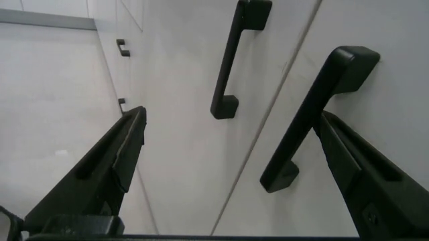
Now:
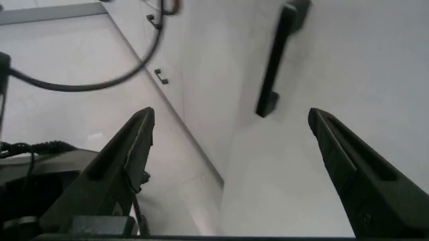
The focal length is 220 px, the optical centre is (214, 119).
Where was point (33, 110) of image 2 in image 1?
out of view
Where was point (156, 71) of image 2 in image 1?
[120, 101]
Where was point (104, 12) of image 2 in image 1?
[93, 29]
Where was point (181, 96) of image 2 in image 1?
hidden
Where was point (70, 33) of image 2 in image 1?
[52, 43]
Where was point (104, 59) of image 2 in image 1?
[78, 76]
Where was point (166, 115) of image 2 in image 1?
hidden
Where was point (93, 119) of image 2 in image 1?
[39, 142]
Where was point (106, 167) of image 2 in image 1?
on the gripper
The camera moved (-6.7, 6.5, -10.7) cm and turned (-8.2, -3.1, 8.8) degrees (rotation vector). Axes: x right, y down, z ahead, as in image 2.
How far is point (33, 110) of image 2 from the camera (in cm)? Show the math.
Match in image 1: out of view, so can't triangulate
Depth by eye ≈ 100.6 cm
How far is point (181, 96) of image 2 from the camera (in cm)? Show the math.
Match in image 1: hidden, so can't triangulate
Depth by eye ≈ 72.4 cm
